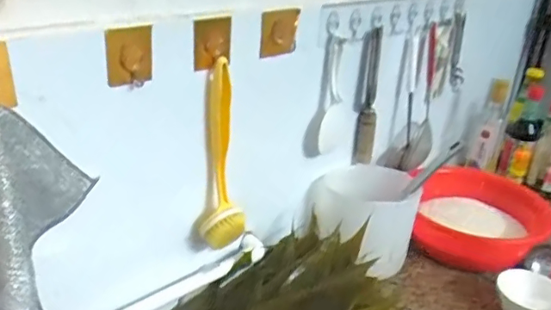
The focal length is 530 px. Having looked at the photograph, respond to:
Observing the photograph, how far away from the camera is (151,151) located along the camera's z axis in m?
0.79

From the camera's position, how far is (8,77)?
0.50 meters

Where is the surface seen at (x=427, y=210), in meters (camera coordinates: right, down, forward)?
(0.318, 0.116, 1.113)

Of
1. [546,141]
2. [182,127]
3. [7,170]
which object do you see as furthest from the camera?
[546,141]

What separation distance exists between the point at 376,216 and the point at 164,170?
37.5cm

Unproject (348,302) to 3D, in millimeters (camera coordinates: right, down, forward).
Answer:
(98, 198, 713)

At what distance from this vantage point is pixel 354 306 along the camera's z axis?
70.9 centimetres

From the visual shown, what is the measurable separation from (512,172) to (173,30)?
94.1 cm

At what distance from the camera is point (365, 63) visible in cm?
96.6

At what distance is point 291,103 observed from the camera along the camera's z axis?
93.6 centimetres

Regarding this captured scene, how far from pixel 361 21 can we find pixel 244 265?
0.45 meters

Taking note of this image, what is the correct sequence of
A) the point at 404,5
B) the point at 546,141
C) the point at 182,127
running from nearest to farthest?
1. the point at 182,127
2. the point at 404,5
3. the point at 546,141

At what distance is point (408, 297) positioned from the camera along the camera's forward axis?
0.90m

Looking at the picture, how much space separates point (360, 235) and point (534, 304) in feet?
1.00

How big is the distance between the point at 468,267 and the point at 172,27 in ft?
2.23

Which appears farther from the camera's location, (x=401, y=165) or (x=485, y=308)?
(x=401, y=165)

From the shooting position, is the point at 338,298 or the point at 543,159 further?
the point at 543,159

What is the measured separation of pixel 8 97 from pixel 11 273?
0.17m

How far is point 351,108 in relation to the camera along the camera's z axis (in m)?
0.94

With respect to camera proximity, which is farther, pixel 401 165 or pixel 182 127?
pixel 401 165

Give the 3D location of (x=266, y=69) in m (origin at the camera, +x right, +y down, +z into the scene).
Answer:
(-0.016, -0.149, 0.924)

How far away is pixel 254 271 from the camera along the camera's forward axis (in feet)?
2.72

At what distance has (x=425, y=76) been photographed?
1.15 m
